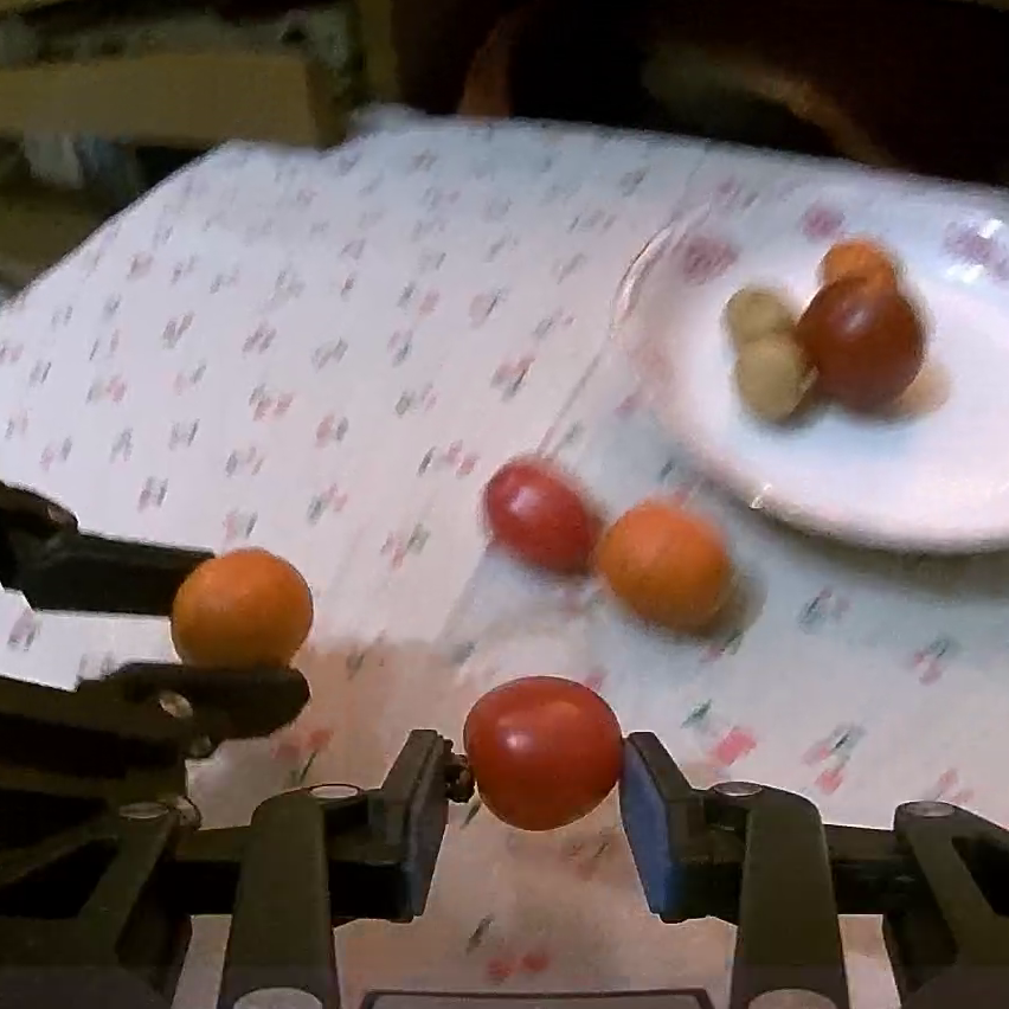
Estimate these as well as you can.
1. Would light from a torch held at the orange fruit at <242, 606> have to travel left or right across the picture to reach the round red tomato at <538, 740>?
right
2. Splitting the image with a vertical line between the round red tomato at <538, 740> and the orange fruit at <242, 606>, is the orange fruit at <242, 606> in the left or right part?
left
